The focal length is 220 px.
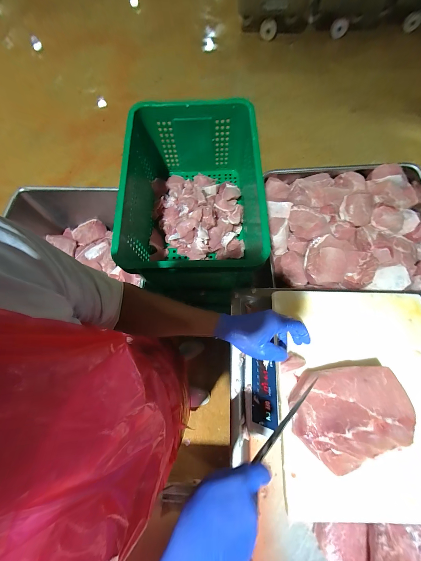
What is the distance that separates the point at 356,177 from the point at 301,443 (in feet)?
3.443

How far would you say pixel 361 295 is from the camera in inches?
17.74

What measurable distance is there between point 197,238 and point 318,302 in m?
0.408

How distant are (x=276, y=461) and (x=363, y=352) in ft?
1.142

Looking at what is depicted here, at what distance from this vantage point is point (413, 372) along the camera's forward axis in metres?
0.401

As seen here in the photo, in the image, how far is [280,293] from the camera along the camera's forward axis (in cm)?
45.9

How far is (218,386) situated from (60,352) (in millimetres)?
1312

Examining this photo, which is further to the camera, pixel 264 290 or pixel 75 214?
pixel 75 214

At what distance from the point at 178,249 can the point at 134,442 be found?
0.598 metres

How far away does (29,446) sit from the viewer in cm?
13.1

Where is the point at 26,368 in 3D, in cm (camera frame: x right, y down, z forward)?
(-11.5, 5.5, 13.4)

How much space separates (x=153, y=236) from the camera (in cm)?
75.0

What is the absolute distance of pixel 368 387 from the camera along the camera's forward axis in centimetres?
35.0

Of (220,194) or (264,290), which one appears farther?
(220,194)

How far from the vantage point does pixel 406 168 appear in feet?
3.153

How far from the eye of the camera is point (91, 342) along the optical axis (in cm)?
17.3

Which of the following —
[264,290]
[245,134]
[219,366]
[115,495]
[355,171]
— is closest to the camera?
[115,495]

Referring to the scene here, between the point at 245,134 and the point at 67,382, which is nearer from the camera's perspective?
the point at 67,382

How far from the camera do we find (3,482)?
0.121 m

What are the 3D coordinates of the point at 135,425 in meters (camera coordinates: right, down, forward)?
(-0.074, 0.144, 0.213)

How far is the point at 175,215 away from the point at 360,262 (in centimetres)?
65.6

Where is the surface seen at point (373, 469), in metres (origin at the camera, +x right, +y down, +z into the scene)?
(0.277, 0.321, 0.367)

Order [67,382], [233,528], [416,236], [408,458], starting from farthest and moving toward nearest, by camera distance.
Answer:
[416,236]
[408,458]
[233,528]
[67,382]
